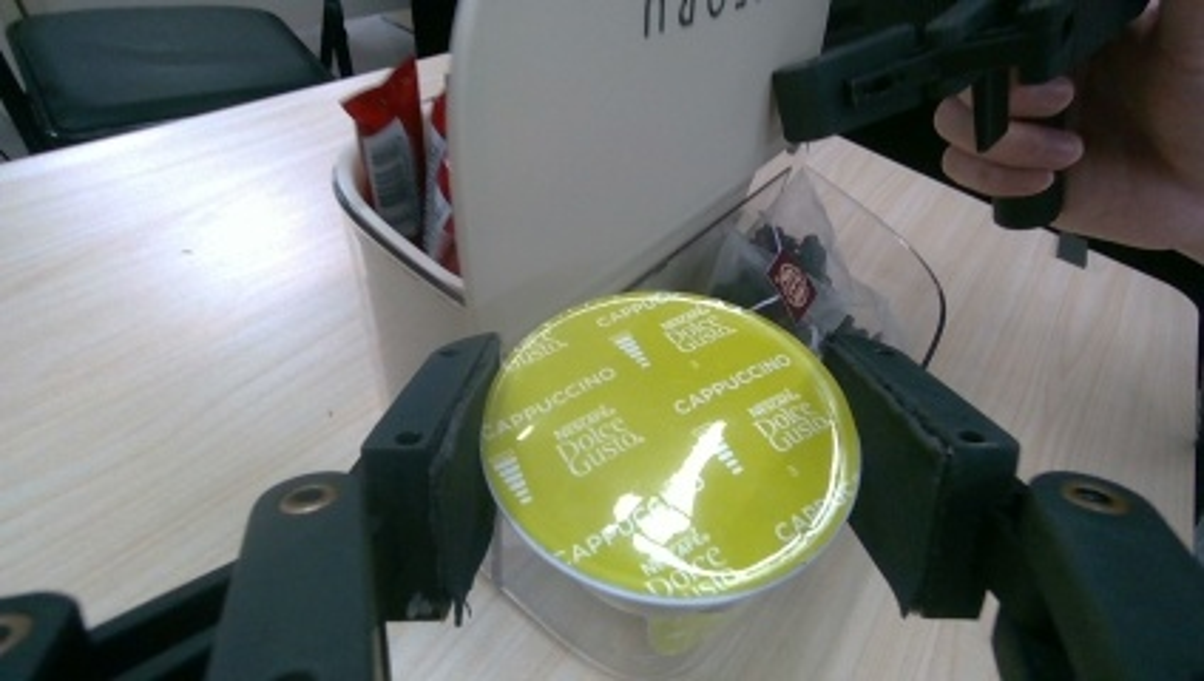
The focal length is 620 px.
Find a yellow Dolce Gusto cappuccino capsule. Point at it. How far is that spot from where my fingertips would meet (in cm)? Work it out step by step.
Where the fingertips would meet: pixel (654, 381), depth ~ 11.4 cm
Yellow Dolce Gusto cappuccino capsule: pixel (671, 449), depth ~ 7.4 cm
Ahead = object depth - fingertip depth = 7.4 - 11.4 = -4.0 cm
Right of the fingertips ~ -0.1 cm
Down from the fingertips ~ 0.6 cm
Straight-line distance = sqrt(ahead**2 + right**2 + down**2) = sqrt((-4.0)**2 + (-0.1)**2 + 0.6**2) = 4.0 cm
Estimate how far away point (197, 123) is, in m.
0.415
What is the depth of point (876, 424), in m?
0.080
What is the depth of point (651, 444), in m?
0.074
